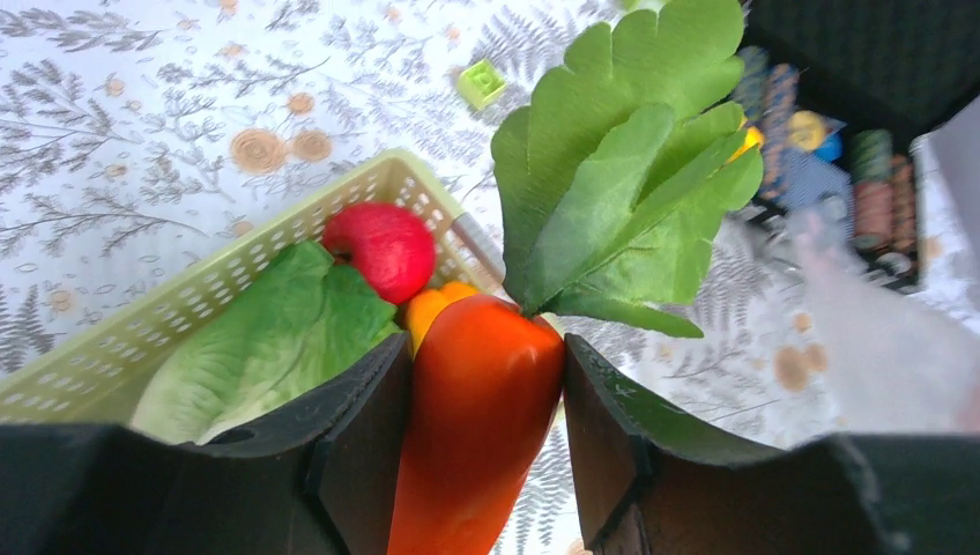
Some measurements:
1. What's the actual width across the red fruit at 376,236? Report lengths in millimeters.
50 mm.
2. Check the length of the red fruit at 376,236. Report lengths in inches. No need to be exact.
3 in.
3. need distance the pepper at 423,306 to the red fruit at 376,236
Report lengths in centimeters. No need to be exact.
6 cm.
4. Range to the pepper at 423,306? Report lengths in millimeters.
332 mm.
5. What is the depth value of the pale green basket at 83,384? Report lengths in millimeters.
274 mm.
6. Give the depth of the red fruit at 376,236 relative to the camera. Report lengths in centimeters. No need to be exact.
31 cm.
